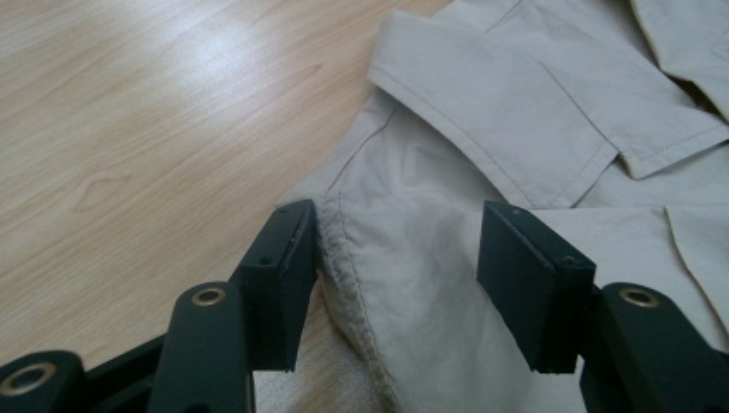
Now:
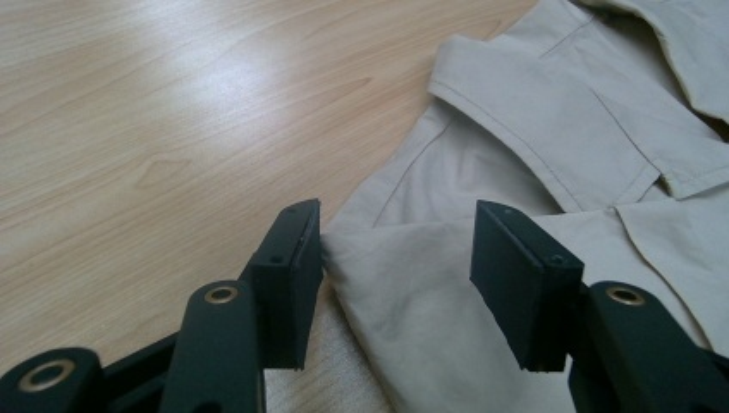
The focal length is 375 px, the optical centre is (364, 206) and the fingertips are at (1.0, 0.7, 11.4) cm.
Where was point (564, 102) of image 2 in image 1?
[511, 80]
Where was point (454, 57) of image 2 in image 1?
[393, 38]
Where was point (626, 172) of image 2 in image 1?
[579, 155]
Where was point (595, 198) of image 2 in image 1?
[544, 187]
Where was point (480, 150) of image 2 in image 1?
[421, 142]
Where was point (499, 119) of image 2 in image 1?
[437, 107]
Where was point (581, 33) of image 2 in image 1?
out of view
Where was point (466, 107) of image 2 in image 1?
[403, 95]
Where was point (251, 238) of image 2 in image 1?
[194, 257]
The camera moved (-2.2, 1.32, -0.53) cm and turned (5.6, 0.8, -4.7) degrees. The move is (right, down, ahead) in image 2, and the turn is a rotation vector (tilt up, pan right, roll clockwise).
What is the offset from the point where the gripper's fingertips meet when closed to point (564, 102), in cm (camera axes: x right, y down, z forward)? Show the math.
Same point in image 1: (511, 80)
Lens distortion: small
With the camera's turn undone = (511, 80) rotated by (-5.6, -0.8, 4.7) degrees = (509, 132)
Parallax in x = 509 - 564 = -55 px
Pixels from centre = 509 - 364 = 145 px
Depth = (focal length × move right - pixels from centre × move ahead) / parallax = (375 × (-2.2) - 145 × (-0.53)) / (-55) = (-825 - (-76.85)) / (-55) = -748.15 / (-55) = 13.6 cm
Right of the camera = (x - centre x) × depth / focal length = (564 - 364) × 13.6 / 375 = 7.3 cm
Down from the camera = (y - centre y) × depth / focal length = (102 - 206) × 13.6 / 375 = -3.8 cm
Offset = (right, down, depth) - fingertips = (7.3, -3.8, 13.6) - (1.0, 0.7, 11.4) = (6.3, -4.5, 2.2) cm
If I closed now, would that point be between the fingertips? no
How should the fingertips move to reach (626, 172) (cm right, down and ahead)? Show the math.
Same point in image 1: (579, 155)
Lens distortion: small
With the camera's turn undone = (579, 155) rotated by (-5.6, -0.8, 4.7) degrees = (573, 209)
Parallax in x = 573 - 626 = -53 px
Pixels from centre = 573 - 364 = 209 px
Depth = (focal length × move right - pixels from centre × move ahead) / parallax = (375 × (-2.2) - 209 × (-0.53)) / (-53) = (-825 - (-110.77)) / (-53) = -714.23 / (-53) = 13.5 cm
Right of the camera ≈ 9.6 cm
Down from the camera ≈ -1.2 cm
Offset = (right, down, depth) - fingertips = (9.6, -1.2, 13.5) - (1.0, 0.7, 11.4) = (8.6, -1.9, 2.1) cm
If I closed now, would that point be between the fingertips? no
